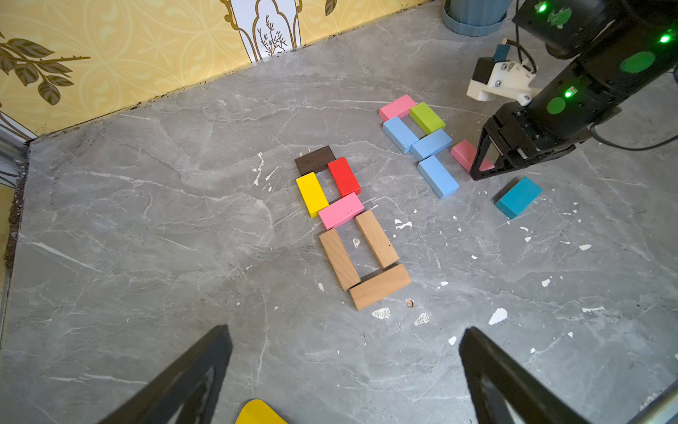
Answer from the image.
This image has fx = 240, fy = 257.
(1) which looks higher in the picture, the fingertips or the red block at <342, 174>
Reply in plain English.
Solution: In the picture, the red block at <342, 174> appears higher than the fingertips.
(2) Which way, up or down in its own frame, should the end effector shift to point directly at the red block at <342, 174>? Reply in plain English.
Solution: It's down in the gripper's frame.
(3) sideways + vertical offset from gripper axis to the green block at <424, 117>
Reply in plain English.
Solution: Adjust 14.0 centimetres right and 3.1 centimetres up.
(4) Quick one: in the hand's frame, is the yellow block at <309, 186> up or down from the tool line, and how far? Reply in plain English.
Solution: The gripper should go 4.8 centimetres down.
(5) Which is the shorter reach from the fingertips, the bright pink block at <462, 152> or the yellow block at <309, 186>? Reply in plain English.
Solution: The yellow block — that one's closer.
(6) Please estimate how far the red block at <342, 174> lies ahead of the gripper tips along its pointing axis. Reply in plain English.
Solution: Around 27.5 centimetres forward.
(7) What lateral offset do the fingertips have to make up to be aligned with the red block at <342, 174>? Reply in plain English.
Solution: I'd say 0.3 centimetres right.
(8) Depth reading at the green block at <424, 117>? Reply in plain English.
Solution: Its depth is about 39.5 centimetres.
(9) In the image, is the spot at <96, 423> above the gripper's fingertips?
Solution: No.
